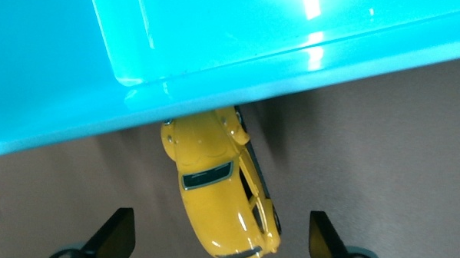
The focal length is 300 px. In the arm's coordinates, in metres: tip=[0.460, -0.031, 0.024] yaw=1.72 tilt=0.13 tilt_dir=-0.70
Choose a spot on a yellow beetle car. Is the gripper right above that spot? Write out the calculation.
Yellow beetle car: pixel (229, 206)
Where the gripper would land: (222, 227)
Error right in the image ≈ 0.004 m
Error up in the image ≈ 0.014 m
Image right, in the arm's axes = (cos(yaw), sin(yaw)) = (cos(1.72), sin(1.72)) = (-0.149, 0.989)
Image up, in the arm's axes = (-sin(yaw), cos(yaw)) = (-0.989, -0.149)
Move = error right × image right + error up × image up = 0.004 × (-0.149, 0.989) + 0.014 × (-0.989, -0.149) = (-0.014, 0.002) m
Goal = tip + move = (0.460, -0.031) + (-0.014, 0.002) = (0.446, -0.029) m
Distance to move = √((-0.014)² + 0.002²) = 0.014 m
Lined up (within 0.02 m)? 0.014 < 0.02, so yes
